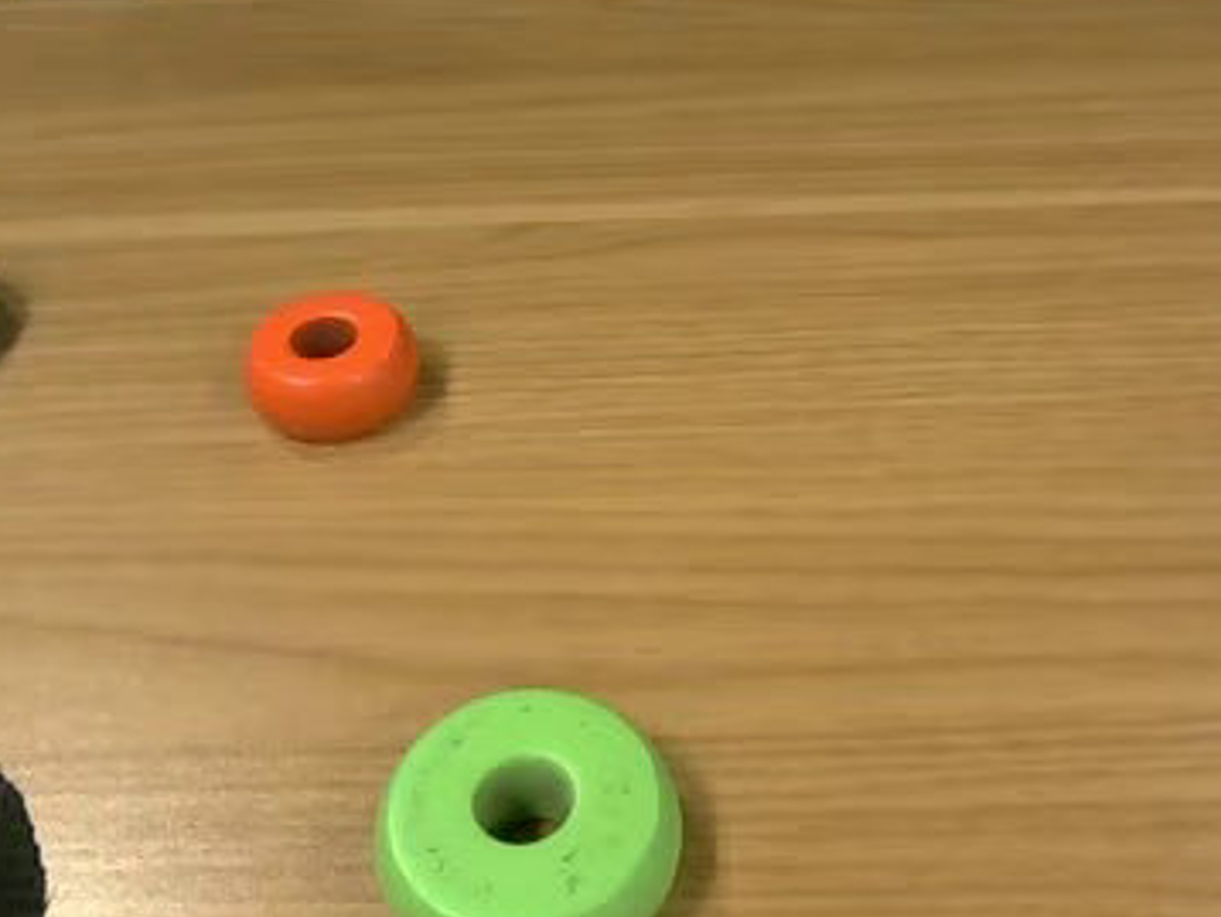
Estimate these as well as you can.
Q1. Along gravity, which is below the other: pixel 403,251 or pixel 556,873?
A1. pixel 403,251

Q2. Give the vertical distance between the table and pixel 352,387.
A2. 1.7 centimetres

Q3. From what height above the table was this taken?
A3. 22.3 centimetres

